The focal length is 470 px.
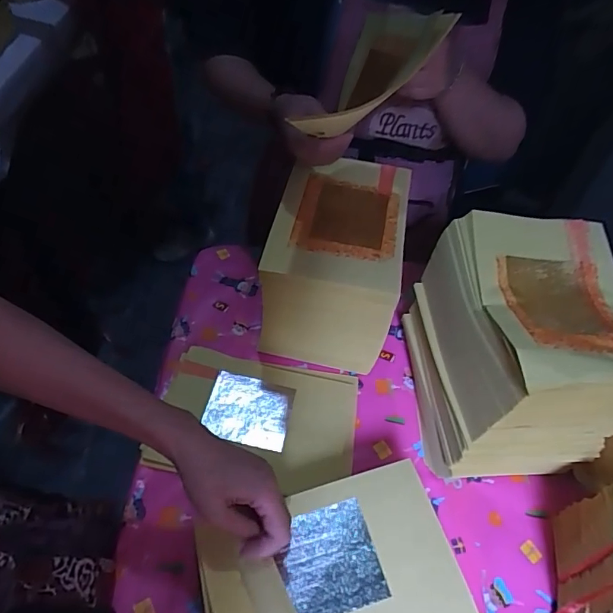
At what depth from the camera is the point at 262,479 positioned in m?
0.421

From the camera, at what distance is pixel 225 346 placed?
2.210ft

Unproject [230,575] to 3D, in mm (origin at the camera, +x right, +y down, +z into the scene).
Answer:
(-70, 246, 431)

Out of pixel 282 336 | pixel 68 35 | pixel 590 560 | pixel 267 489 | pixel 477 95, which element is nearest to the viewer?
pixel 267 489

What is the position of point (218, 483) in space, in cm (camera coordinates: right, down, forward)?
(-7.4, 14.9, 39.5)

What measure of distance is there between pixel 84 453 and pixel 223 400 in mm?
944

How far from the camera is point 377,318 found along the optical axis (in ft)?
1.815

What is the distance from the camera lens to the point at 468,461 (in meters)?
0.526

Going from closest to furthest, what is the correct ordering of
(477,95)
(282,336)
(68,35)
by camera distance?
(477,95) → (282,336) → (68,35)

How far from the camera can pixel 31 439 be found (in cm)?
131.3

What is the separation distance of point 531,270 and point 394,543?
319mm

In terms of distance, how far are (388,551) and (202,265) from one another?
48.6cm

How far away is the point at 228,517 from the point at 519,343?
0.983 feet

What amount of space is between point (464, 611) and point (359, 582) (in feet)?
0.310

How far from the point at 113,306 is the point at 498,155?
64.77 inches

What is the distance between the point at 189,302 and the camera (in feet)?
2.280

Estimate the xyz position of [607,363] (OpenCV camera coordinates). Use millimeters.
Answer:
(264, 50, 413)

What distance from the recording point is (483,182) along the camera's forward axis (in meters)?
1.306

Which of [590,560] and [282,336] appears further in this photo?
[282,336]

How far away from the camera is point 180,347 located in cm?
65.4

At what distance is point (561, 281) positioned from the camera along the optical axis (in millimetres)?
510

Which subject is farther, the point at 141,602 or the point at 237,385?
the point at 237,385

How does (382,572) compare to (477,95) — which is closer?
(382,572)
